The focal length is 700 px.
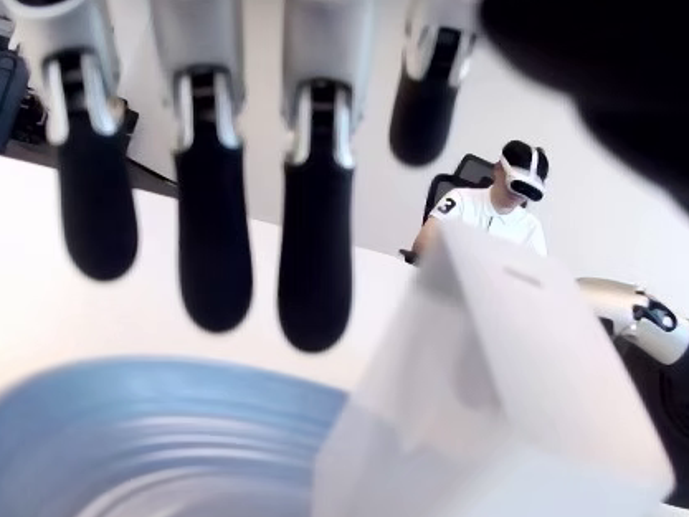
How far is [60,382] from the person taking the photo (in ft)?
0.417

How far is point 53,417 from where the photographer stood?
121 millimetres

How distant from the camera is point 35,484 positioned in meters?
0.108

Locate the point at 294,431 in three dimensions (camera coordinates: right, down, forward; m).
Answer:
(-0.012, 0.044, 0.174)

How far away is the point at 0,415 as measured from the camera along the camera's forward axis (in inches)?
4.19

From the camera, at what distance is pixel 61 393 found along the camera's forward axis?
0.413 ft

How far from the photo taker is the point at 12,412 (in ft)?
0.362

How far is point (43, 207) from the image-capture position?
39.7cm

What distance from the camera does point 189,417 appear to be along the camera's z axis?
154 millimetres

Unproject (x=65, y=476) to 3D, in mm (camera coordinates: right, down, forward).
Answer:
(-51, 40, 115)

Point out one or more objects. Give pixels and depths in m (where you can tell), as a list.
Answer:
- charger [473,473]
- plate [75,489]: 0.115 m
